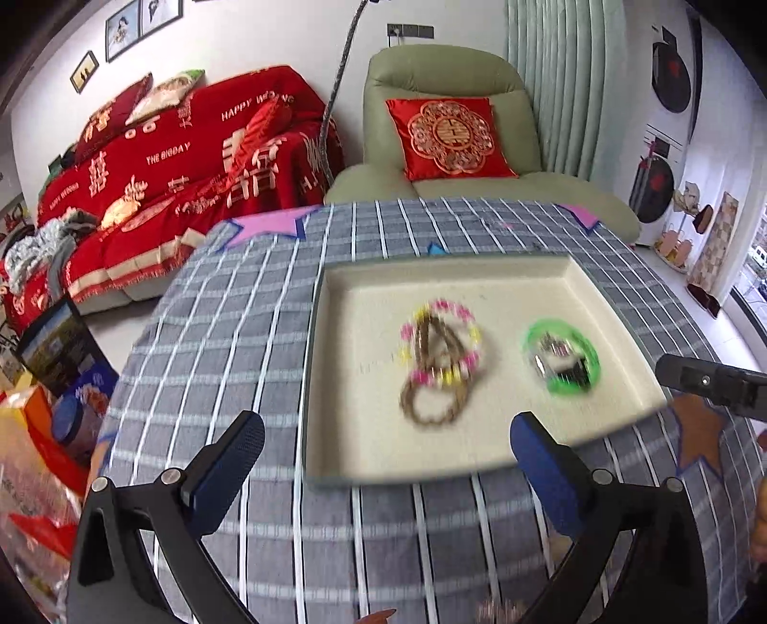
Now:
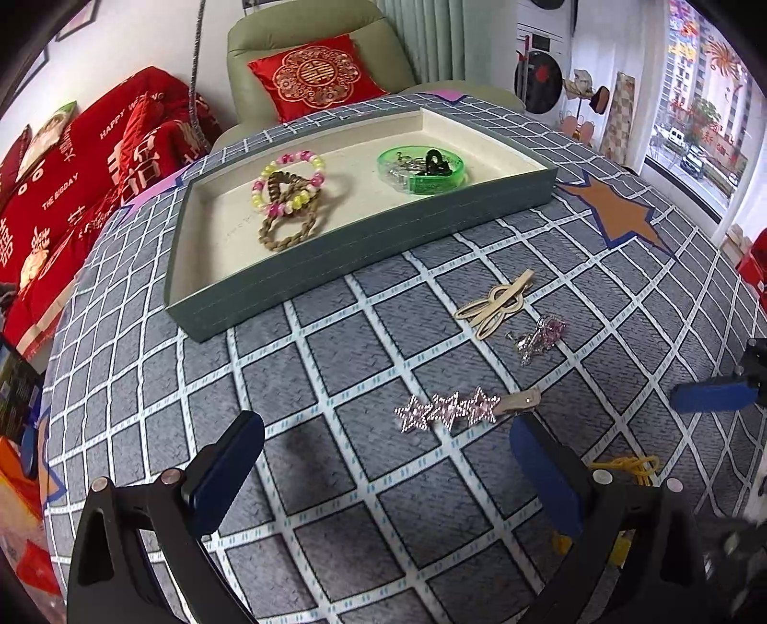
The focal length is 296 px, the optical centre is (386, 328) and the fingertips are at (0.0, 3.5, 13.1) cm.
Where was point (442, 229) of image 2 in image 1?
[563, 449]
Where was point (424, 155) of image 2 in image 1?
[567, 338]
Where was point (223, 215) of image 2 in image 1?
[354, 326]
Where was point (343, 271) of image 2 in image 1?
[472, 472]
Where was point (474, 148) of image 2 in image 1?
[610, 332]
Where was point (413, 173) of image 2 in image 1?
[554, 364]
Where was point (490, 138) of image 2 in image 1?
[629, 334]
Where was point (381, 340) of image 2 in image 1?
[485, 549]
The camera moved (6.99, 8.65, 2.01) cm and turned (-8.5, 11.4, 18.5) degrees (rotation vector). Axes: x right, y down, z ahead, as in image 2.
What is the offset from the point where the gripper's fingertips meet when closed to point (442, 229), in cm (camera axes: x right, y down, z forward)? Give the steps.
Same point in image 1: (563, 449)
Lens distortion: too large to triangulate
Depth by eye ≈ 18.0 cm
Right of the camera ≈ 3.5 cm
Down from the camera ≈ -6.3 cm
From the fingertips = (right, down, depth) − fingertips = (3.5, -6.3, 18.0) − (0.0, 3.5, 13.1) = (3.5, -9.8, 4.9) cm
Between the fingers? no
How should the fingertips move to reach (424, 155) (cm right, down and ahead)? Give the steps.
Same point in image 1: (567, 338)
Lens distortion: too large to triangulate
Depth by eye ≈ 23.8 cm
Right of the camera ≈ 3.5 cm
Down from the camera ≈ -15.9 cm
From the fingertips = (right, down, depth) − fingertips = (3.5, -15.9, 23.8) − (0.0, 3.5, 13.1) = (3.5, -19.4, 10.7) cm
Between the fingers? no
